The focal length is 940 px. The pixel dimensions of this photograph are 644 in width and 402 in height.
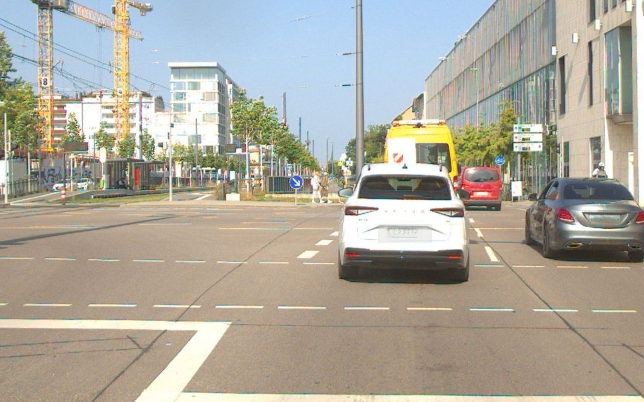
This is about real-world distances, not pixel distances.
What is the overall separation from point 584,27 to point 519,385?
52880 mm

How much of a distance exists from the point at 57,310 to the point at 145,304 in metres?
0.96

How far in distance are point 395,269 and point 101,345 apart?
4.81 m

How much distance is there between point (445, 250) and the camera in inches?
475

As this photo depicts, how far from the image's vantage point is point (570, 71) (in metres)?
59.9

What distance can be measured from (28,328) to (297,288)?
395 centimetres

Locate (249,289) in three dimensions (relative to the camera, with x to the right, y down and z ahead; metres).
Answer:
(-0.92, 1.07, 12.18)

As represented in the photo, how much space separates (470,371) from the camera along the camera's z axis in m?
7.37

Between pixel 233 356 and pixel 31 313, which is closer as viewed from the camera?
pixel 233 356

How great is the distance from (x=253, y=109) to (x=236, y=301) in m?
43.6

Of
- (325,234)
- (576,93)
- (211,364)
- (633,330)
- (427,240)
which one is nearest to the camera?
(211,364)

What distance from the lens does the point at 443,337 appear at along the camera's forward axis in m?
8.78

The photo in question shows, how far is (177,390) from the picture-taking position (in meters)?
6.88

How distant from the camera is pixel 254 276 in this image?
1374 centimetres

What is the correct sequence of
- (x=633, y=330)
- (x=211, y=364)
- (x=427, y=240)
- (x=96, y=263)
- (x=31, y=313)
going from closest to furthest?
(x=211, y=364)
(x=633, y=330)
(x=31, y=313)
(x=427, y=240)
(x=96, y=263)

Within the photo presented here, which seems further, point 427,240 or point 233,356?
point 427,240

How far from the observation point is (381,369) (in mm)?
7441

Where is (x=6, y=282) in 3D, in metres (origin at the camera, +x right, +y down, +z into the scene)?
(-4.18, 1.03, 12.74)

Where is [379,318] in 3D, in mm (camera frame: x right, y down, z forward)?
(601, 1175, 9873)

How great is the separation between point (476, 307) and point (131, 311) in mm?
3820

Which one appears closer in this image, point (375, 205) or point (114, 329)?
point (114, 329)

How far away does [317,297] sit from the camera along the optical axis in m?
11.5

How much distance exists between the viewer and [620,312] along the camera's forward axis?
10258 mm
